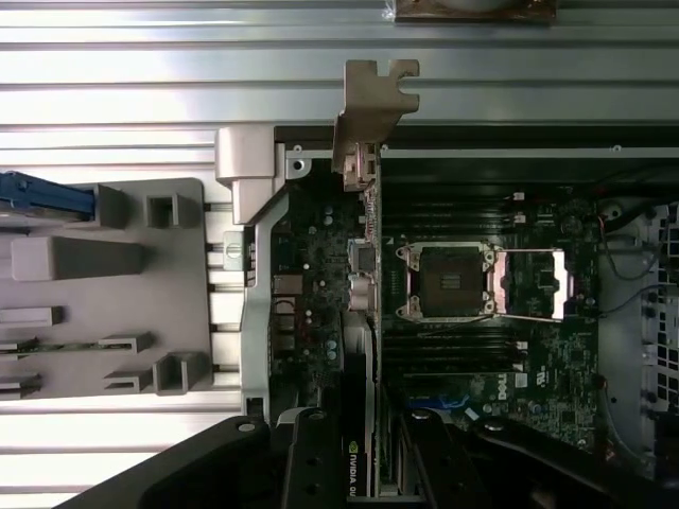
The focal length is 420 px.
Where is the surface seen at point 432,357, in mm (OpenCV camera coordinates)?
(88, 92, 390)

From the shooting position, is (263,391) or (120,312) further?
(120,312)

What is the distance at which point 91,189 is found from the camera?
1.194 feet

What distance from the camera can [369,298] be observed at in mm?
156

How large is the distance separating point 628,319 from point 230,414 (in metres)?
0.402

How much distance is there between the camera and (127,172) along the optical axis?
40.8 centimetres

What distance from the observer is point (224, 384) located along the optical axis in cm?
41.0

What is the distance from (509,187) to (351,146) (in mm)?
276

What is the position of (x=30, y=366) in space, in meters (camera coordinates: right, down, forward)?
(-0.300, 0.104, 0.402)

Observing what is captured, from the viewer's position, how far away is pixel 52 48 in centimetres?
40.7

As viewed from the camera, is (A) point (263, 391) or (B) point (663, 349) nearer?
(A) point (263, 391)

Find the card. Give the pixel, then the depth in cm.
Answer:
[368,361], 14.4 cm

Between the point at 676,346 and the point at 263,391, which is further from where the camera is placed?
the point at 676,346

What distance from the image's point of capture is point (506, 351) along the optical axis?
389mm

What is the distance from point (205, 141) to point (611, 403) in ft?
1.563

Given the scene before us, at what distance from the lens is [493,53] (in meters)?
0.410

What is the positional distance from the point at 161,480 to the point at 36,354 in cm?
40.0

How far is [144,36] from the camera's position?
40.6 centimetres
